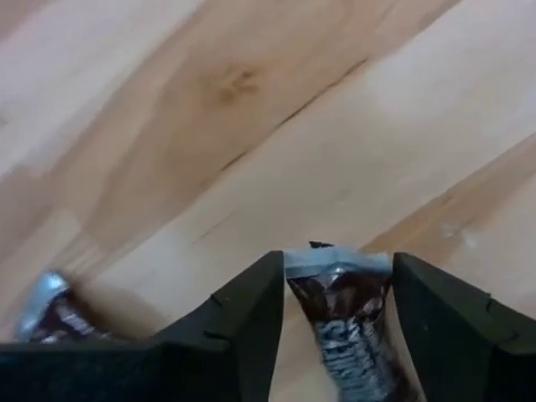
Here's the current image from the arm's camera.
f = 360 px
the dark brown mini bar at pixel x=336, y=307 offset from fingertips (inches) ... 0.1 to the left, 0.3 down and 0.4 back
